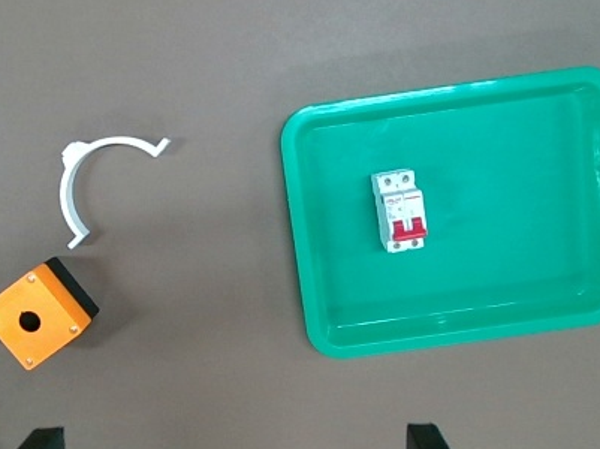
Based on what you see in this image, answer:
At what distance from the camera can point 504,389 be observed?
653 mm

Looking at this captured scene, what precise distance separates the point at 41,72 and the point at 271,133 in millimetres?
240

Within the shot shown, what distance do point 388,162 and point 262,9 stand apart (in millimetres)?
197

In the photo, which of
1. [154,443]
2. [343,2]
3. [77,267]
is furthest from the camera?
[154,443]

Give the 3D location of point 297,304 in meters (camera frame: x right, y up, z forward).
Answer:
(-0.004, -0.086, 0.626)

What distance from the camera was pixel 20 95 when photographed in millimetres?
573

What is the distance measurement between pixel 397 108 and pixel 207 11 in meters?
0.210

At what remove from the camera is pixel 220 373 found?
639 millimetres

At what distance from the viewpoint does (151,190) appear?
1.959 feet

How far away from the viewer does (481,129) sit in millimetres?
595

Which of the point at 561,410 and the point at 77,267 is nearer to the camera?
the point at 77,267

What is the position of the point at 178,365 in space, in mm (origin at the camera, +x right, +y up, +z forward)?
(-135, -157, 635)

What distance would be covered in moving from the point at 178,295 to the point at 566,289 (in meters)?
0.416

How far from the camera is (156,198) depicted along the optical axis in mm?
599

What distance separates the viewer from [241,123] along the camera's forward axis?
23.12 inches

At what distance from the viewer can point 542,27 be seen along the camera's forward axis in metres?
0.579

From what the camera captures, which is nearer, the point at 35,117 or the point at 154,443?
the point at 35,117

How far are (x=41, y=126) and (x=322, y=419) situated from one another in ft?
1.439

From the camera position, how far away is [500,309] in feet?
2.057

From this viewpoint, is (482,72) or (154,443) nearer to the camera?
(482,72)

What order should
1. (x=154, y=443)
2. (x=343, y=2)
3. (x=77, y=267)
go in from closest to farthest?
1. (x=343, y=2)
2. (x=77, y=267)
3. (x=154, y=443)

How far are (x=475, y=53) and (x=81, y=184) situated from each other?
422 mm

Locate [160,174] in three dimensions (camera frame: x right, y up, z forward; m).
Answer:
(-0.144, 0.052, 0.594)
